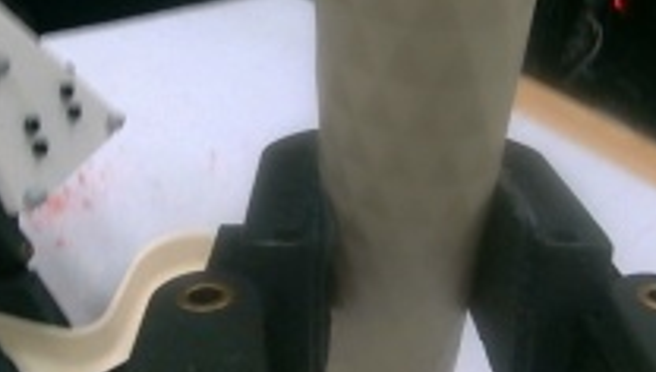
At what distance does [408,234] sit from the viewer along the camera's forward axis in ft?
0.277

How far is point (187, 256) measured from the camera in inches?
12.79

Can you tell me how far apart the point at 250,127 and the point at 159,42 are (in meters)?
0.132

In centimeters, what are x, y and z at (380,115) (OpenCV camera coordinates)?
(0.6, -0.8, 7.5)

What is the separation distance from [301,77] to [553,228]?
1.472 feet

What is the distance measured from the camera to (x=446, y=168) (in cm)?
7.9

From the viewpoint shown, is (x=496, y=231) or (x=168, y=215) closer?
(x=496, y=231)

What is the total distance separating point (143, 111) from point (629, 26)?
181.5 centimetres

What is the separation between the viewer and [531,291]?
76 mm

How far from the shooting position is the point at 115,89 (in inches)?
18.10

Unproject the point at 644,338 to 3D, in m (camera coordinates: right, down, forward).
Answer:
(0.030, 0.014, 0.064)

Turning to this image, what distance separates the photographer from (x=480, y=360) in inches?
12.36

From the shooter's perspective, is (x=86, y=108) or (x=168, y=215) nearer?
(x=86, y=108)

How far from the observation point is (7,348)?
27.1 cm

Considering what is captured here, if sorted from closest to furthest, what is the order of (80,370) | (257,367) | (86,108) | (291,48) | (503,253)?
(257,367) < (503,253) < (86,108) < (80,370) < (291,48)

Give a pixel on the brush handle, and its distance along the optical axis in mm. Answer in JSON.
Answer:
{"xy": [427, 184], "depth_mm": 80}

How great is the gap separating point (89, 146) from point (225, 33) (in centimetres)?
35.7

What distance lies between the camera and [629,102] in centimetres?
196.4
